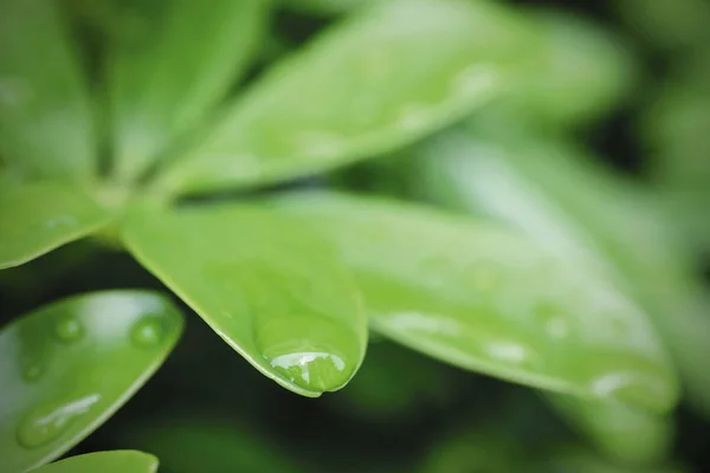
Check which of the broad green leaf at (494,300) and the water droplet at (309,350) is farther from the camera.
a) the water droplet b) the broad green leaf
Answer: b)
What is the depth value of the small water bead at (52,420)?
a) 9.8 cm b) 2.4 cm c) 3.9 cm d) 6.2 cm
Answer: a)
